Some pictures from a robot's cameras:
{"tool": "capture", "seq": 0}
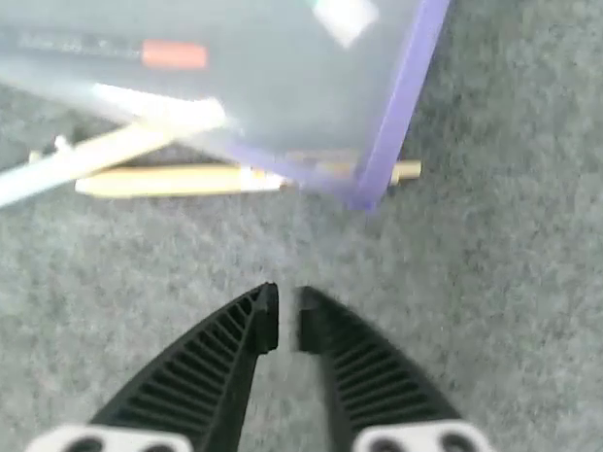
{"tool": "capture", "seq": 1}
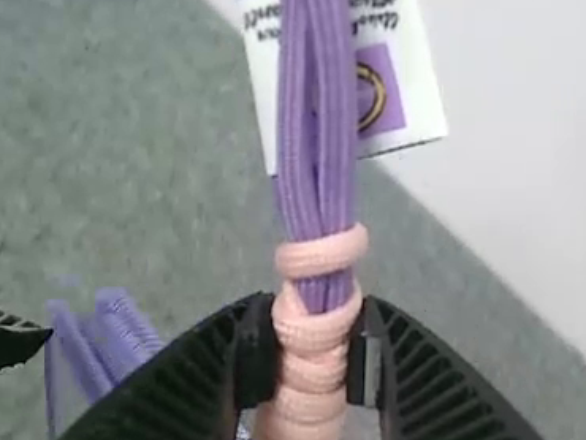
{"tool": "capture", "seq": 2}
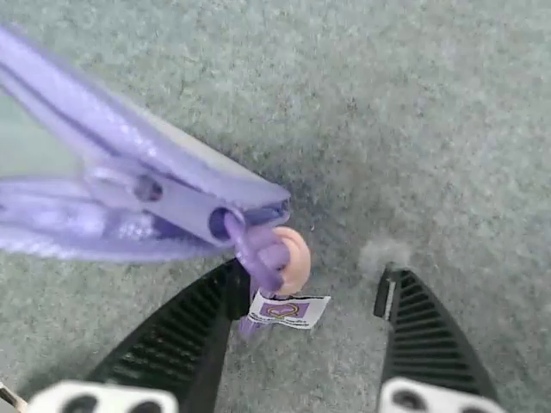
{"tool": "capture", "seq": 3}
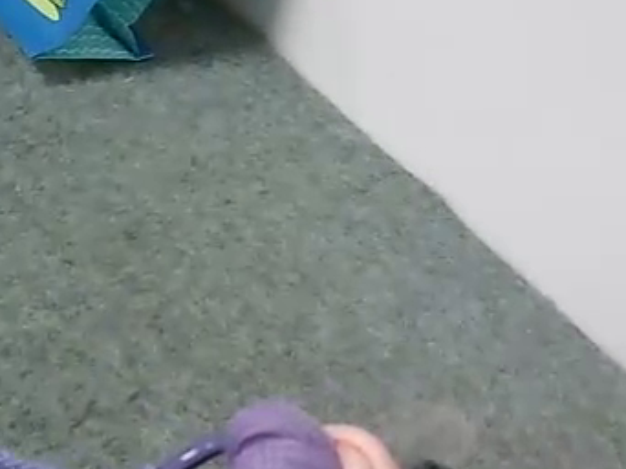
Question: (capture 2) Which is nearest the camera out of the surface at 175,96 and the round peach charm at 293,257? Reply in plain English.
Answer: Measured from the camera, the closer of the surface at 175,96 and the round peach charm at 293,257 is the round peach charm at 293,257.

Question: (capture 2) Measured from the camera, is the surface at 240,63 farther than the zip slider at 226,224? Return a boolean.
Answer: true

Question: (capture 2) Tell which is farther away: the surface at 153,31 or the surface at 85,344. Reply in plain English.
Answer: Of the surface at 153,31 and the surface at 85,344, the camera is farther from the surface at 153,31.

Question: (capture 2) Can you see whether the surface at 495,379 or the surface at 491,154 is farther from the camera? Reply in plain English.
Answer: Of the two, the surface at 495,379 and the surface at 491,154, the farther is the surface at 491,154.

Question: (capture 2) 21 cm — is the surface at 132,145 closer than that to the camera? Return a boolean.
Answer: true

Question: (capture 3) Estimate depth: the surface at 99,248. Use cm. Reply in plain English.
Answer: From the lens, the surface at 99,248 is about 46 cm away.

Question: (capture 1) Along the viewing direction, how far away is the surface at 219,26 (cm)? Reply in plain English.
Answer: The estimated depth of the surface at 219,26 from the camera is 61 cm.

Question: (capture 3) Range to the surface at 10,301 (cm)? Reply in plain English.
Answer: The range from the camera to the surface at 10,301 is 43 cm.

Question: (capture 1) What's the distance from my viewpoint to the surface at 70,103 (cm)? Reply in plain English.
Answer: The surface at 70,103 appears at a camera distance of 52 cm.

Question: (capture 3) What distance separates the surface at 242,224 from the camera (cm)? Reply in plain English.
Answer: As far as I can tell, the surface at 242,224 is 50 cm from the camera.

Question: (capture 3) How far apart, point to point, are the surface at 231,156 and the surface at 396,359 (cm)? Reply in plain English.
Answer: Straight-line distance, the surface at 231,156 to the surface at 396,359: 17 cm.

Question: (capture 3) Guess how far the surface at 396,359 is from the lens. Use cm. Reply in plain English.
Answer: From the lens, the surface at 396,359 is about 45 cm away.

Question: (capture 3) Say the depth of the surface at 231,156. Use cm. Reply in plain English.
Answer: The range from the camera to the surface at 231,156 is 54 cm.

